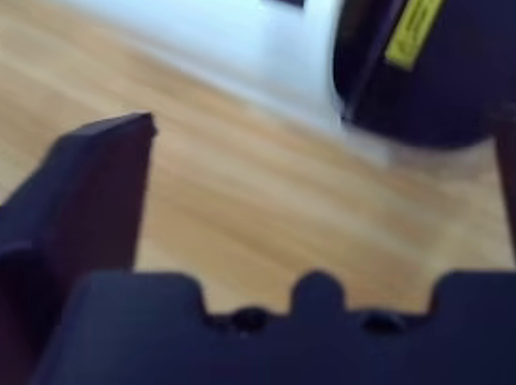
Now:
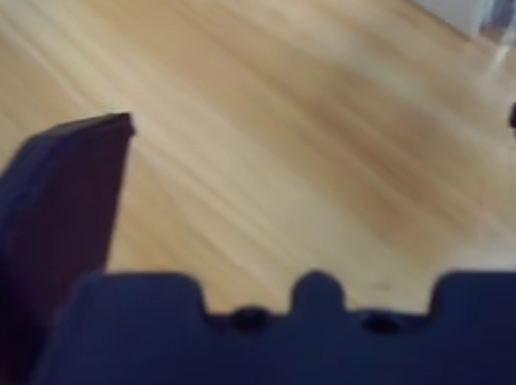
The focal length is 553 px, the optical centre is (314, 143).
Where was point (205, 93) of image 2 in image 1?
[184, 258]
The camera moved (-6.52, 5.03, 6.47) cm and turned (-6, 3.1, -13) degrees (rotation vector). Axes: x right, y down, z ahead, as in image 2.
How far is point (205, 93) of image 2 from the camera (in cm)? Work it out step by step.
Same point in image 1: (184, 258)
Lens distortion: small
With the camera's turn undone = (184, 258) rotated by (6, -3.1, 13) degrees = (138, 165)
Shift in y = 165 - 93 = 72 px
Pixels from centre = 165 - 143 = 22 px
Depth = (focal length * move down - pixels from centre * move ahead) / shift = (553 * 5.03 - 22 * 6.47) / 72 = (2781.59 - 142.34) / 72 = 2639.25 / 72 = 36.7 cm
